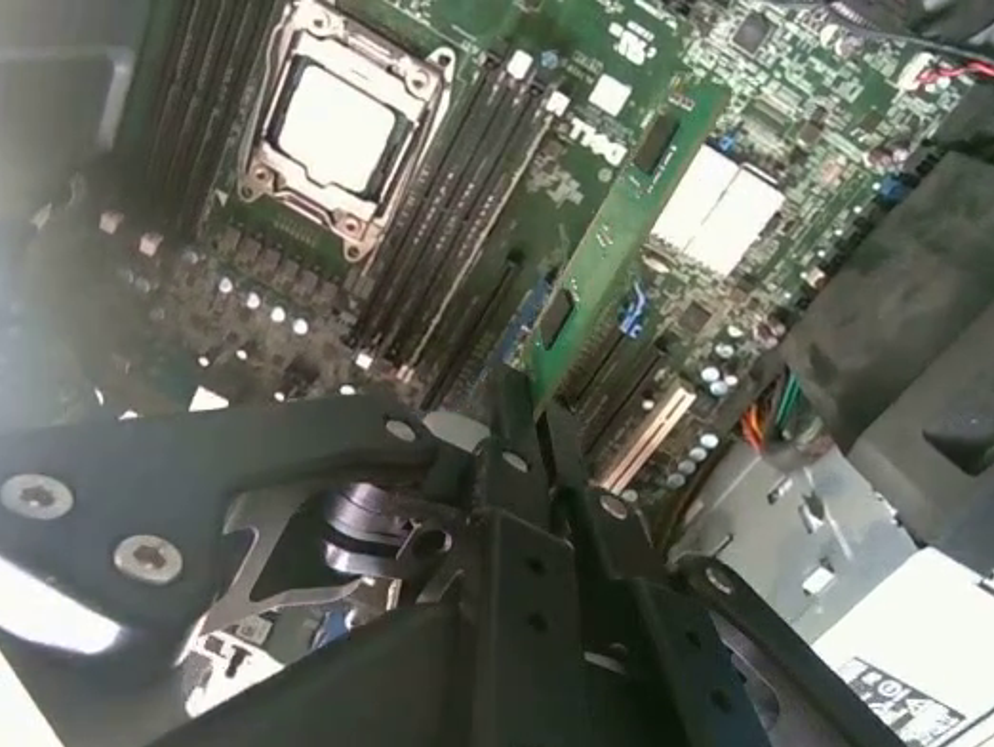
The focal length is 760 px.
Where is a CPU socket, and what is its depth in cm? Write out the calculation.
Pixel: (351, 109)
Opposite edges: (259, 105), (419, 161)
Span in pixels = √((419 − 259)² + (161 − 105)²) = 170 px
Actual span ≈ 7.4 cm
Depth = focal length × actual span / span in pixels = 760 × 7.4 / 170 = 33.1 cm
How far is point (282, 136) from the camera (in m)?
0.33
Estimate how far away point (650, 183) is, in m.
0.15
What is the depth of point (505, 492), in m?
0.12
